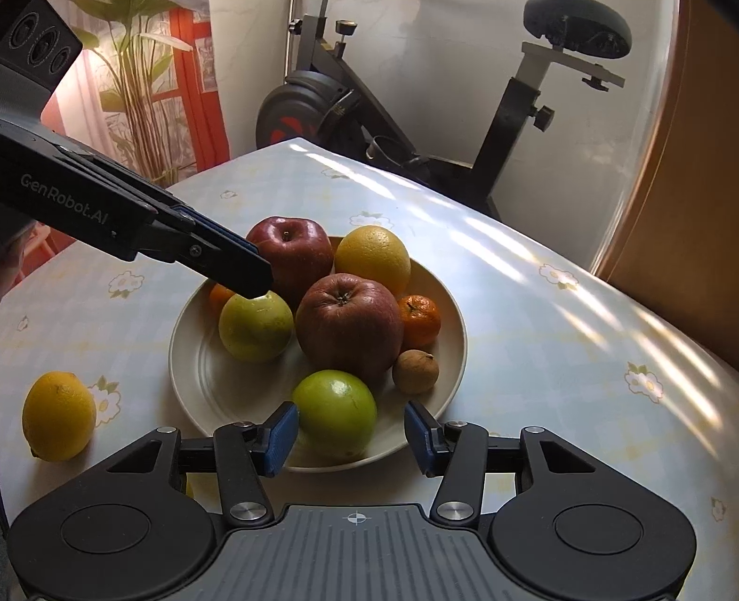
From the viewpoint of this photo, point (x=344, y=387) is 146 mm away.
Point (x=623, y=260) has a depth from the camera of 328 mm.
The nearer to the camera, of point (x=387, y=243) and point (x=270, y=176), is point (x=387, y=243).
